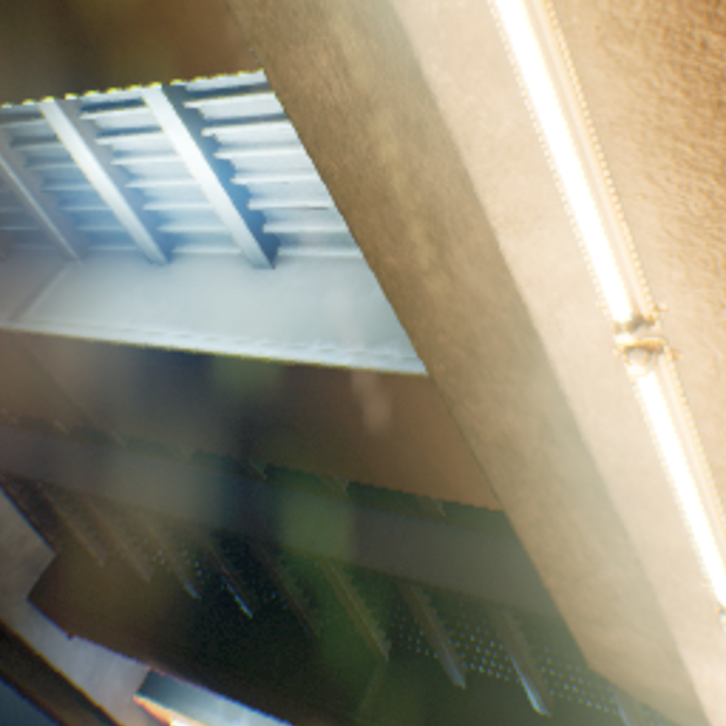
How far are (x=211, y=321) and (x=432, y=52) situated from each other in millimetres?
7044

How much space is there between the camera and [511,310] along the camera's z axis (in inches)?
225

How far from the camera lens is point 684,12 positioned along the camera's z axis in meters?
2.96

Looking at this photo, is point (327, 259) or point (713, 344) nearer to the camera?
point (713, 344)

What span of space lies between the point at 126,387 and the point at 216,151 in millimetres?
3606

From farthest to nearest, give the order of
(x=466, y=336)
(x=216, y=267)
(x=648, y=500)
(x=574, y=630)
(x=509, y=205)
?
(x=216, y=267)
(x=574, y=630)
(x=466, y=336)
(x=648, y=500)
(x=509, y=205)

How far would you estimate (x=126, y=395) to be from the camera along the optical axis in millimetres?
11976

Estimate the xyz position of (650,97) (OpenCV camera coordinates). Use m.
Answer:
(1.09, -1.01, 3.30)

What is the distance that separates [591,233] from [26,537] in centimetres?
2384

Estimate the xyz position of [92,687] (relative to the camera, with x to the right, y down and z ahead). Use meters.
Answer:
(-7.53, 8.61, 27.52)

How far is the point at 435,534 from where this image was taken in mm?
16973

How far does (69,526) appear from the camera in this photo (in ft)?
78.8

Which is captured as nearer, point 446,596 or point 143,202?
point 143,202

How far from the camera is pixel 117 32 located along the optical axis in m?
6.50

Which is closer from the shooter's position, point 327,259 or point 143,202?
point 327,259

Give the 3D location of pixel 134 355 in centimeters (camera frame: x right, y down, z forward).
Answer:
(-270, -16, 1092)

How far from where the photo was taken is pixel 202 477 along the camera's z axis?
20.3 meters

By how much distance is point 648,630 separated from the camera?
331 inches

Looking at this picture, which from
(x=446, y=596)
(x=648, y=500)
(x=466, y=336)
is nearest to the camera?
(x=648, y=500)

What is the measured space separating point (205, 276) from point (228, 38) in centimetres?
513

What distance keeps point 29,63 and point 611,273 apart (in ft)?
18.2

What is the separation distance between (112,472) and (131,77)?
628 inches

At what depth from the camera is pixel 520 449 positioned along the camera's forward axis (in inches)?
275
